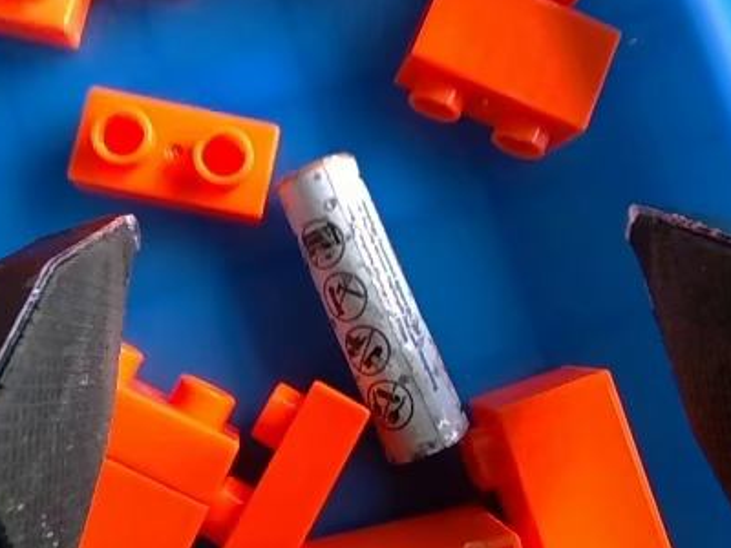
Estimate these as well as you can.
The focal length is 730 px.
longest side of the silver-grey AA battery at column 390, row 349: 2 inches.
